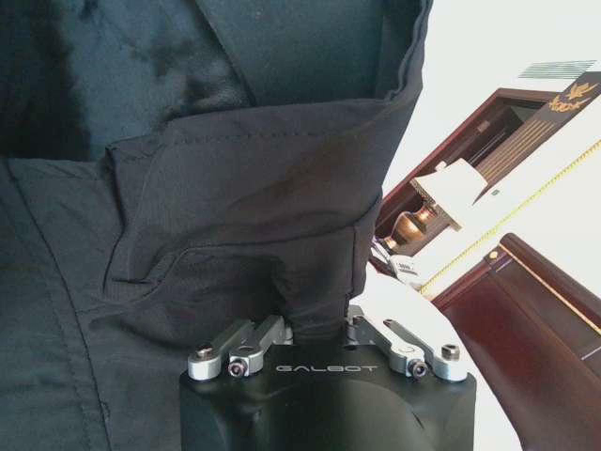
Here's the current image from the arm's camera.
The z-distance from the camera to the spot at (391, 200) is 3.63 m.
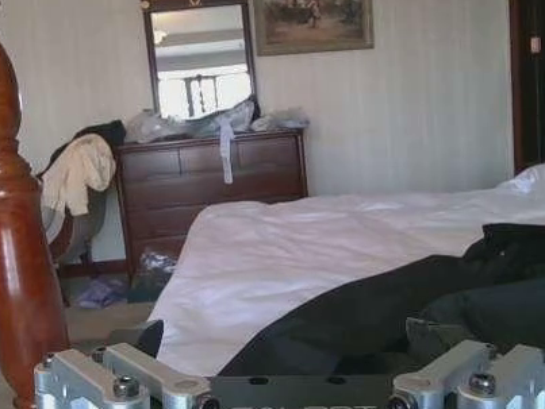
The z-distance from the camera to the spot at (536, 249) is 0.60 m.
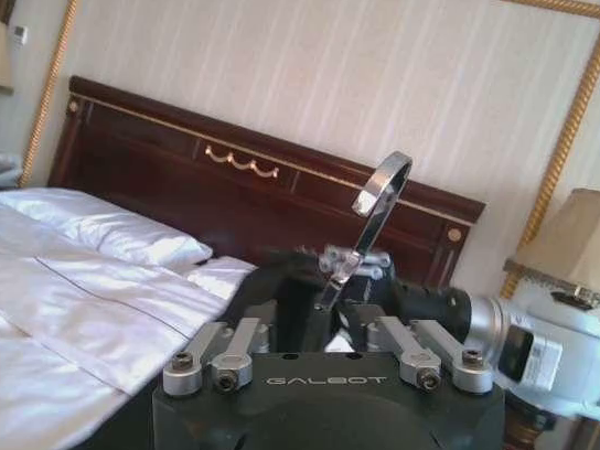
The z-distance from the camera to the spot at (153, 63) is 2.03 m.
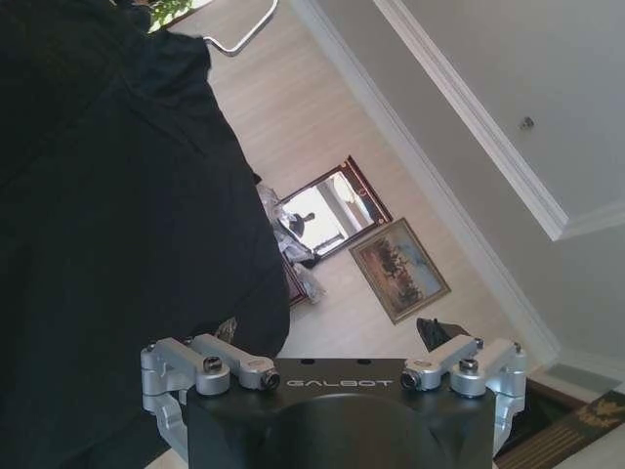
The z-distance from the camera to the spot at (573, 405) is 2.58 m.
